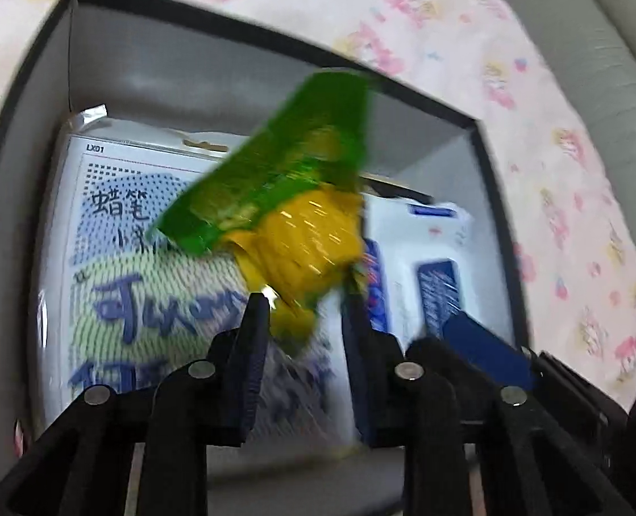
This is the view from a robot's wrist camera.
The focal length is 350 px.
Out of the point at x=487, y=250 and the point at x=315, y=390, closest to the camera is the point at x=315, y=390.
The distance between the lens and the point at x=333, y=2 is 13.5 inches.
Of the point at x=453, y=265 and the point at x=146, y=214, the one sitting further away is the point at x=453, y=265.
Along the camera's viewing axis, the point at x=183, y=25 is 5.2 inches out.
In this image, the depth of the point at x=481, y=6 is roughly 17.7 inches.
